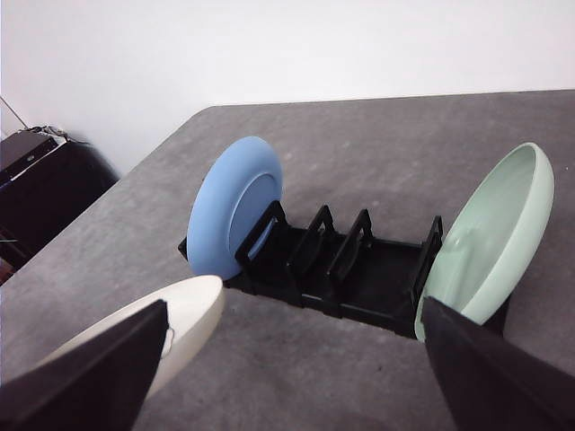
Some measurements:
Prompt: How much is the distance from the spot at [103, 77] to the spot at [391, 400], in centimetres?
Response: The distance is about 127.2 cm.

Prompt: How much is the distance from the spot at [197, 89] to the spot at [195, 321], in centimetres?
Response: The distance is about 87.7 cm.

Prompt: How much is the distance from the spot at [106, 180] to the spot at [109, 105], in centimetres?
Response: The distance is about 46.9 cm.

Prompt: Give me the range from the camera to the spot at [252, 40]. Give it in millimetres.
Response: Approximately 887 mm.

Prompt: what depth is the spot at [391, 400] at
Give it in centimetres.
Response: Looks like 39.1 cm.

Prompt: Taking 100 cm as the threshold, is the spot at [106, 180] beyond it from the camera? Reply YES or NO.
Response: YES

